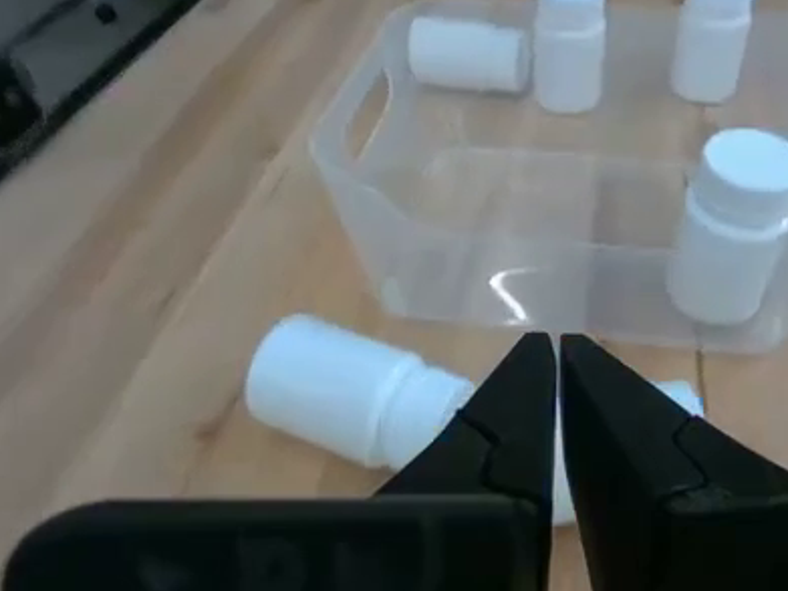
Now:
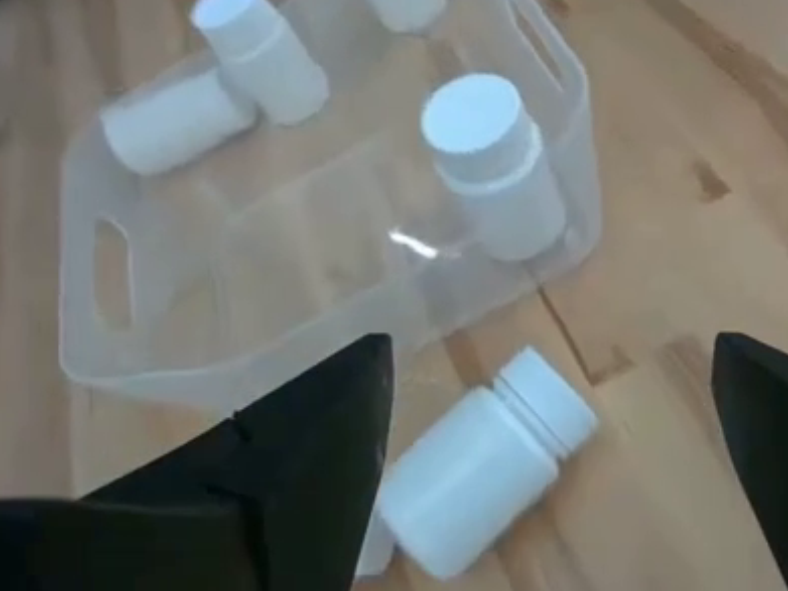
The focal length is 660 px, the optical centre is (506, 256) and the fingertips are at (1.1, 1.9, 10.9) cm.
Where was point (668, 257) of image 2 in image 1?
out of view
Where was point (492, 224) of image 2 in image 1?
[693, 263]
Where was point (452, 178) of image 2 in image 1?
[694, 201]
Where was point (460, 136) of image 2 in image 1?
[735, 169]
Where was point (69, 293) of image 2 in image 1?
[340, 102]
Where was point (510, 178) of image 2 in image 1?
[744, 233]
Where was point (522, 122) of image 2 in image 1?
out of view
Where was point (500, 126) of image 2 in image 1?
[779, 182]
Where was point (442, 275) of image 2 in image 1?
[618, 269]
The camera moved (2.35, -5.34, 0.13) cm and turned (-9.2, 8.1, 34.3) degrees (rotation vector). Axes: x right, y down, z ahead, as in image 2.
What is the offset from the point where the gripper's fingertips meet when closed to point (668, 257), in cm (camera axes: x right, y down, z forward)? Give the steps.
In image 1: out of view, so can't triangulate
Depth ~ 25.9 cm
Right of the camera = (x - centre x) * depth / focal length = (668 - 506) * 25.9 / 660 = 6.4 cm
Down from the camera = (y - centre y) * depth / focal length = (257 - 256) * 25.9 / 660 = 0.0 cm
Offset = (right, down, depth) - fingertips = (6.4, 0.0, 25.9) - (1.1, 1.9, 10.9) = (5.3, -1.9, 15.0) cm
Between the fingers? no
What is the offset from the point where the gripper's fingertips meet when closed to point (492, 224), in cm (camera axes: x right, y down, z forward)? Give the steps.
In image 1: (693, 263)
Lens distortion: small
Corrected for the turn = (693, 263) rotated by (9.2, -8.1, -34.3) degrees = (545, 84)
Parallax in y = 84 - 224 = -140 px
Pixels from centre = 84 - 256 = -172 px
Depth = (focal length * move down - pixels from centre * move ahead) / parallax = (660 * (-5.34) - (-172) * 0.13) / (-140) = (-3524.4 - (-22.36)) / (-140) = -3502.04 / (-140) = 25.0 cm
Right of the camera = (x - centre x) * depth / focal length = (492 - 506) * 25.0 / 660 = -0.5 cm
Down from the camera = (y - centre y) * depth / focal length = (224 - 256) * 25.0 / 660 = -1.2 cm
Offset = (right, down, depth) - fingertips = (-0.5, -1.2, 25.0) - (1.1, 1.9, 10.9) = (-1.6, -3.1, 14.1) cm
Between the fingers? no
